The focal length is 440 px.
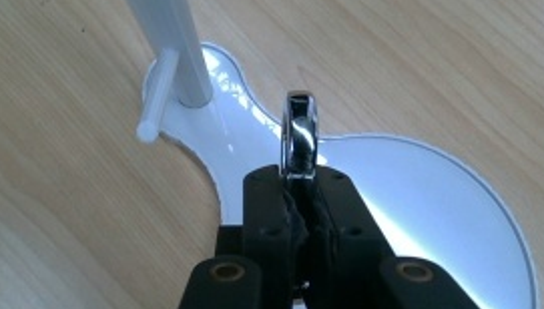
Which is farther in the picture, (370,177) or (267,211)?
(370,177)

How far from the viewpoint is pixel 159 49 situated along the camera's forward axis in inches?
6.64

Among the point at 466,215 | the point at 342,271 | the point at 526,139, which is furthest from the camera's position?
the point at 526,139

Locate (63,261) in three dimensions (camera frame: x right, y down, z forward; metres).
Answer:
(-0.117, 0.060, 0.237)

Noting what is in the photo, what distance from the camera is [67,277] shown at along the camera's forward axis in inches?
9.25

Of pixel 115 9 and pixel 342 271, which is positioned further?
pixel 115 9

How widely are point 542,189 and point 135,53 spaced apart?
24.7 cm

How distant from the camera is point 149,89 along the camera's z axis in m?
0.149

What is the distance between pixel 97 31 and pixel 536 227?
27.8cm

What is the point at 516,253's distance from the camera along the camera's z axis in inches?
9.03

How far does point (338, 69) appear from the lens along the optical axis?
261 millimetres

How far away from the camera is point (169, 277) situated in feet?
0.774

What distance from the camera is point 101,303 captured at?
0.763 feet

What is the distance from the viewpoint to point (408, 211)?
0.233m

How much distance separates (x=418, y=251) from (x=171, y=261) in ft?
0.436

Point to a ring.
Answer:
(300,135)

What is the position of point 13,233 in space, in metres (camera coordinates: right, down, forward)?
(-0.147, 0.045, 0.239)

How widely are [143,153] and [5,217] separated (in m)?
0.087
